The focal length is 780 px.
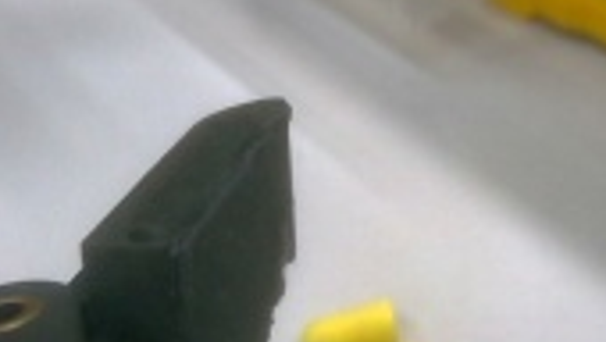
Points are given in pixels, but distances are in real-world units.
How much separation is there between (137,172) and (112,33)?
0.296ft

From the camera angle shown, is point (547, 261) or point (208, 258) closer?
point (208, 258)

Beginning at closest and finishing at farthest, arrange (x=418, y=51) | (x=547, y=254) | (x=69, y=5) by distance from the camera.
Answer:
(x=547, y=254) < (x=418, y=51) < (x=69, y=5)

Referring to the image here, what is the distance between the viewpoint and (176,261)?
6.9cm

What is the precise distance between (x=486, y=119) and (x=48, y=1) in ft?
0.664

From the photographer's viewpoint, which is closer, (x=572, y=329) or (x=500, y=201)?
(x=572, y=329)

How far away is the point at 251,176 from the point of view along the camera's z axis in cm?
8.4

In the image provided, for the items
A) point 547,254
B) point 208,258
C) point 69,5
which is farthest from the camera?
point 69,5

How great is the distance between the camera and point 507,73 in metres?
0.303

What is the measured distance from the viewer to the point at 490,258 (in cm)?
23.5

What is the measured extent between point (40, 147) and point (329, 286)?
0.388ft

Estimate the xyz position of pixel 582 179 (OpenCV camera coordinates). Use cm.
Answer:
(9.6, 0.4, 25.5)

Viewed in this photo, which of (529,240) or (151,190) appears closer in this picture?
(151,190)

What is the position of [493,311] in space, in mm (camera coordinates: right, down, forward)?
(55, 40, 220)

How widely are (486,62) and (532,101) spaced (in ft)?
0.102

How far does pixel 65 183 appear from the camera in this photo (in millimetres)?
274

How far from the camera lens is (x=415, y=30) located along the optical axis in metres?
0.287

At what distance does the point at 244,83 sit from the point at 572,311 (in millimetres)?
154

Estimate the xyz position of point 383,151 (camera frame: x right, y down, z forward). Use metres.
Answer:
(0.029, -0.007, 0.274)

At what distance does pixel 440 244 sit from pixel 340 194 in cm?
3.9

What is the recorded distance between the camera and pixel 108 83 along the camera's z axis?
314 mm

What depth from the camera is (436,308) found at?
8.77 inches

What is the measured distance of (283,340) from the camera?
220mm
